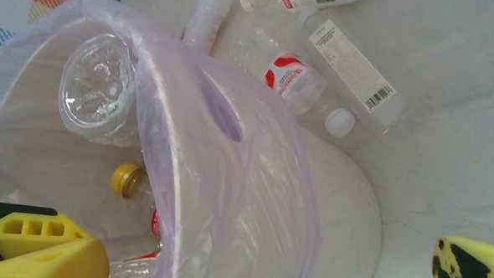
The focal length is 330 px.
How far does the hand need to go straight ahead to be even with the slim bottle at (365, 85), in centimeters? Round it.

26 cm

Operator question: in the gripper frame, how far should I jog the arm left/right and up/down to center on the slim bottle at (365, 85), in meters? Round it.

0.10 m to the right, then 0.04 m down

